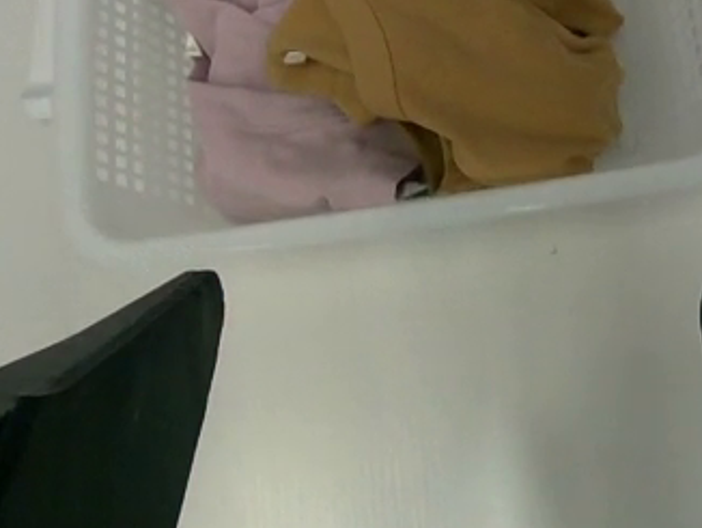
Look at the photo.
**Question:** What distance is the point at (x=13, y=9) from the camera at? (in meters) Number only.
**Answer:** 0.60

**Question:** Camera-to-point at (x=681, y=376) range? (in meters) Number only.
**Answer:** 0.45

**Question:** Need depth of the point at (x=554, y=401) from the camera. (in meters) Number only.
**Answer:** 0.47

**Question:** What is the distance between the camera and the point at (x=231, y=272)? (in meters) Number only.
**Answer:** 0.53

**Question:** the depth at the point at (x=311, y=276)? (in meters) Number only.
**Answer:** 0.51

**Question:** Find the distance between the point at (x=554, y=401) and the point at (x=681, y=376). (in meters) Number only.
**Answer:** 0.07

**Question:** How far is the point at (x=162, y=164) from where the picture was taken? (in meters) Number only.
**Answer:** 0.49

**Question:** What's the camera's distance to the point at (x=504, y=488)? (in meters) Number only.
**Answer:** 0.47

